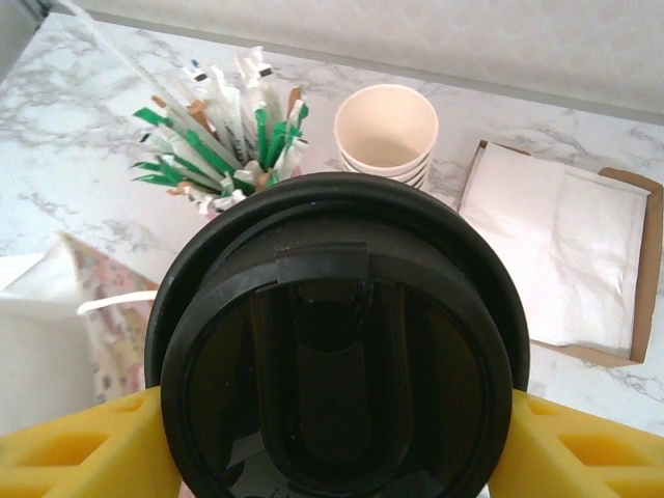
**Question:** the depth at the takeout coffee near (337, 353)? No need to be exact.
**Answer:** About 9 cm

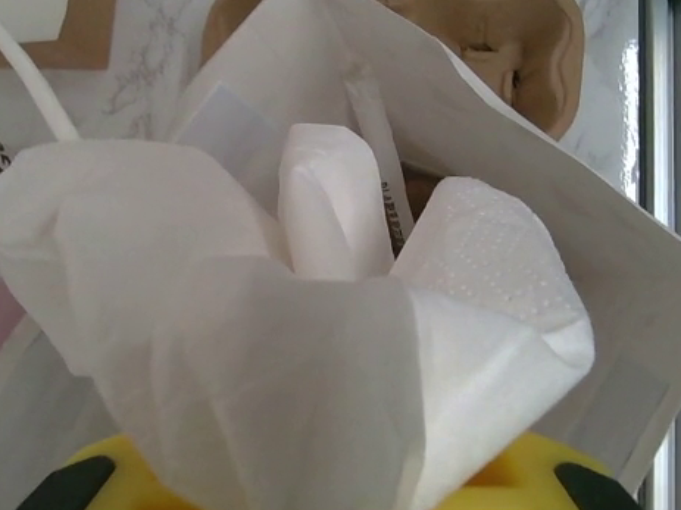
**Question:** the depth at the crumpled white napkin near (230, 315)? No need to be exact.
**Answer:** About 6 cm

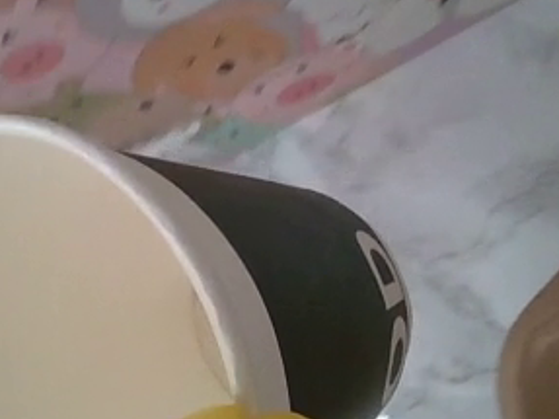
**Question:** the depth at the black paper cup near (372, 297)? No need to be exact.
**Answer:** About 14 cm

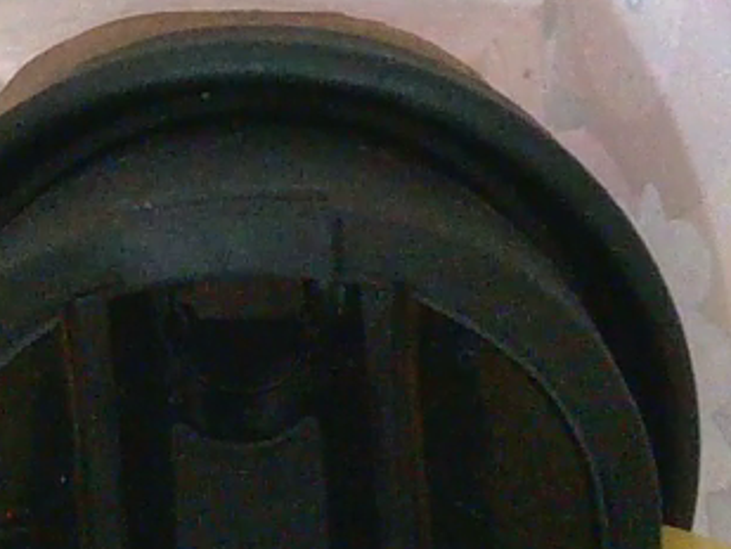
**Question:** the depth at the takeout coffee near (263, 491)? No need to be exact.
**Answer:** About 8 cm

